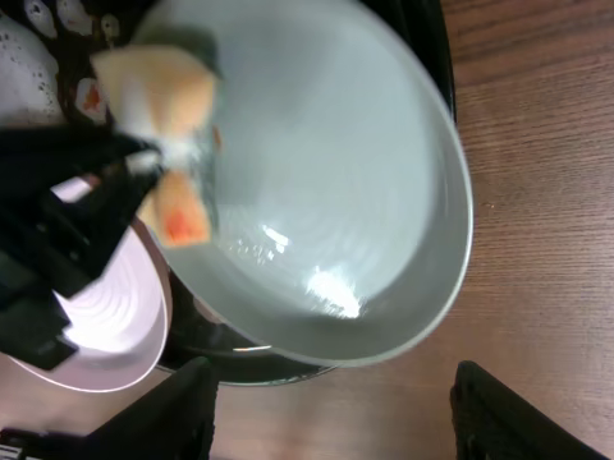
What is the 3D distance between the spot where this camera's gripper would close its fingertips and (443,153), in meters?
0.11

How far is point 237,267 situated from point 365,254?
7.7 cm

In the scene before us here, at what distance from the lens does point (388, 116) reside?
17.7 cm

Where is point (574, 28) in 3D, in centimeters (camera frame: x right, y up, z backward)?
(9.8, 7.4, -14.5)

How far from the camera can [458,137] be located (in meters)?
0.16

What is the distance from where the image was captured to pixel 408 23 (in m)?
0.16

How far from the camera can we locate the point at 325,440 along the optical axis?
0.33 m

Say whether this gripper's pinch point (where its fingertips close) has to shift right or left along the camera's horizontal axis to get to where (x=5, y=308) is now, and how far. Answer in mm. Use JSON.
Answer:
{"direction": "left", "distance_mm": 114}

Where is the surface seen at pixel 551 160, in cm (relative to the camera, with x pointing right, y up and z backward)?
(10.4, 2.9, -16.8)

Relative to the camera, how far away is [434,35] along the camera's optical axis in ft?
0.50

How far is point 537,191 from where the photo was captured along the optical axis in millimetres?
177

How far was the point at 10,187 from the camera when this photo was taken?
0.16 m

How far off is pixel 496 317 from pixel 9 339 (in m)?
0.22

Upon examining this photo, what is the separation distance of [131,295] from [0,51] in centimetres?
17.1

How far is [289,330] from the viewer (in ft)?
0.77

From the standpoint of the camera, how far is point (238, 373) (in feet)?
0.96

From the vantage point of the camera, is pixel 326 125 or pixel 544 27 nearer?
pixel 544 27

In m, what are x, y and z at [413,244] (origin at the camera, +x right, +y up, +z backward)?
(0.051, -0.007, -0.197)

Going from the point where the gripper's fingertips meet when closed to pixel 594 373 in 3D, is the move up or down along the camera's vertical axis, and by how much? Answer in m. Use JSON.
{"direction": "down", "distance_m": 0.041}

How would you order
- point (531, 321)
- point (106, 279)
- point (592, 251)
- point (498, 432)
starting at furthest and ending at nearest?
point (106, 279)
point (531, 321)
point (592, 251)
point (498, 432)

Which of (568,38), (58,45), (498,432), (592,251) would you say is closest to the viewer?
(498,432)

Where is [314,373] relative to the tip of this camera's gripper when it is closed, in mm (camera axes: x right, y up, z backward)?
(-1, -57, -170)

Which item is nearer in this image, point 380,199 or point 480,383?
point 480,383

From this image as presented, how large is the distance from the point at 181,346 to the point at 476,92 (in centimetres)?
26.5

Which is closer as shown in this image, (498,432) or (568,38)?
(498,432)

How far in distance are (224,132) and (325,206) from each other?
0.06 meters

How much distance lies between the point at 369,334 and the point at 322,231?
0.06m
